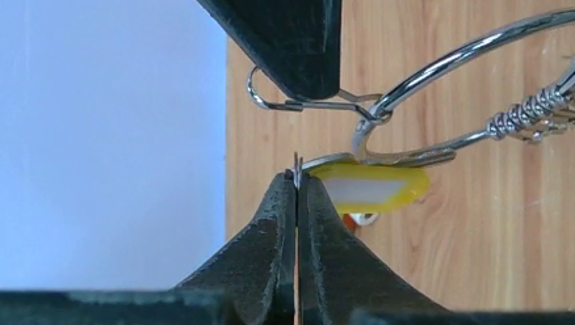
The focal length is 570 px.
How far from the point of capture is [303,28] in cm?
13.3

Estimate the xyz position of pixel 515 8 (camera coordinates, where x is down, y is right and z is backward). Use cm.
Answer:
(-11.0, 16.3, -39.2)

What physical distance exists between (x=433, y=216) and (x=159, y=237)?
0.391 meters

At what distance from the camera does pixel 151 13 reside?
0.701m

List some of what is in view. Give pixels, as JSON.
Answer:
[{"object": "pale yellow tag", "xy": [374, 189]}, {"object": "keyring", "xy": [499, 59]}]

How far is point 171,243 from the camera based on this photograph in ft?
2.429

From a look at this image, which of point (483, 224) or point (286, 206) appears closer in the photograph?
point (286, 206)

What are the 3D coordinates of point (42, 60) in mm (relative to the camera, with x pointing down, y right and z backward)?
(-115, -275, -637)

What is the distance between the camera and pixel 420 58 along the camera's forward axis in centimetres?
46.8

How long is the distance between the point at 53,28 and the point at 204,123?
0.715 ft

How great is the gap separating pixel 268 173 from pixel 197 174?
5.07 inches

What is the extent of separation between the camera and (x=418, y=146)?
47.5cm

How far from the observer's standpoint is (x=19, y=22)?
2.031 feet

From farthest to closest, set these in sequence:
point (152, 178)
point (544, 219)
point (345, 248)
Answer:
point (152, 178), point (544, 219), point (345, 248)

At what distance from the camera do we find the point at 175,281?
2.454ft

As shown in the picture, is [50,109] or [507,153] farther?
[50,109]

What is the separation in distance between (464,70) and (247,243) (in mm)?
372

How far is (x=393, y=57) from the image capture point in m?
0.493
